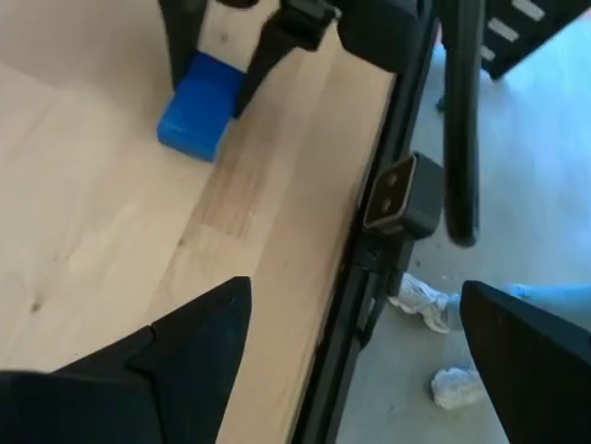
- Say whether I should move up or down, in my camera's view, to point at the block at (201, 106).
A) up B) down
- A
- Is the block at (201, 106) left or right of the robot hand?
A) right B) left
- B
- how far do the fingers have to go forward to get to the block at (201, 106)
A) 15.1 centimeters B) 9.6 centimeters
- A
